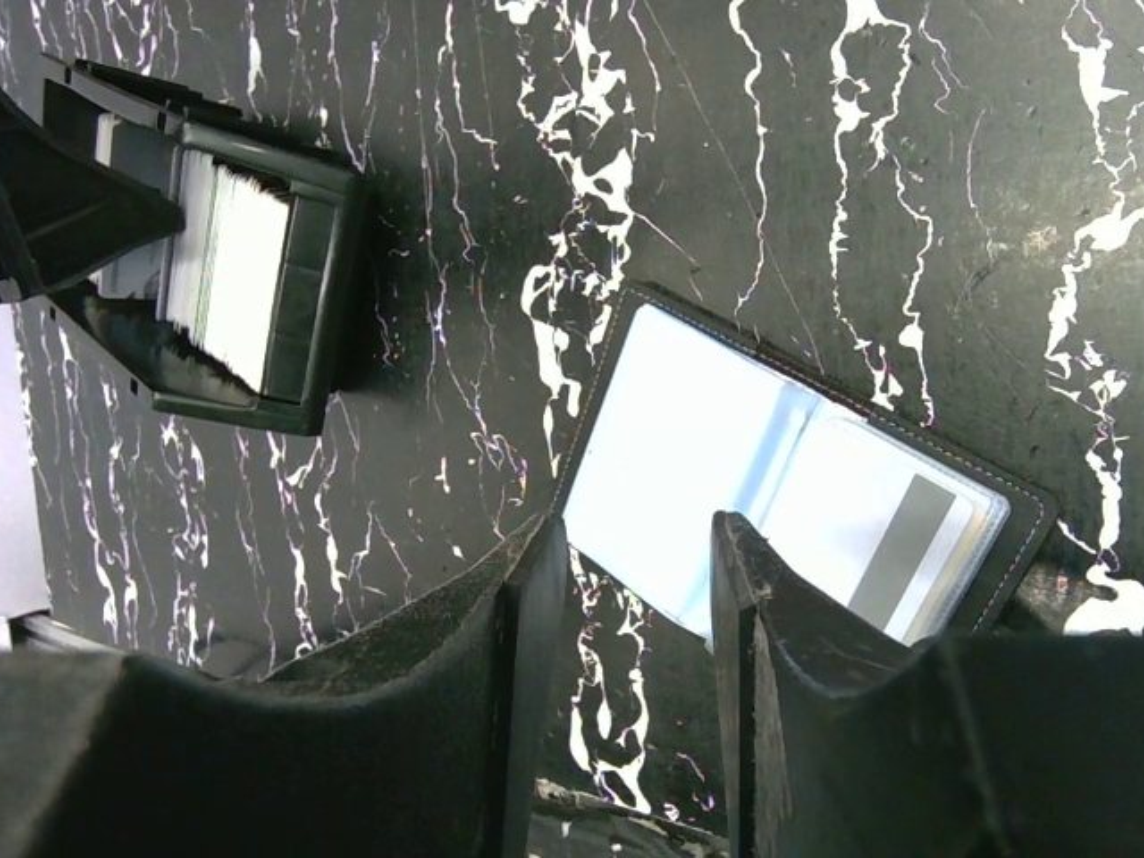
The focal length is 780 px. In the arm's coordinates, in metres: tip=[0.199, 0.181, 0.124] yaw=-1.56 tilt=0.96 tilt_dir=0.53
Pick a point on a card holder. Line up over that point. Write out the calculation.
Card holder: pixel (721, 429)
Going straight down, the gripper lands at: (843, 470)
Gap right in the image ≈ -0.041 m
Gap up in the image ≈ 0.011 m
Image right, in the arm's axes = (cos(yaw), sin(yaw)) = (cos(-1.56), sin(-1.56)) = (0.011, -1.000)
Image up, in the arm's axes = (-sin(yaw), cos(yaw)) = (1.000, 0.011)
Move = gap right * image right + gap up * image up = -0.041 * (0.011, -1.000) + 0.011 * (1.000, 0.011) = (0.011, 0.041) m
Target = tip + move = (0.199, 0.181) + (0.011, 0.041) = (0.210, 0.222) m
Length of the move = sqrt(0.011^2 + 0.041^2) = 0.042 m
Lined up before moving (within 0.02 m)? 0.042 >= 0.02, so no
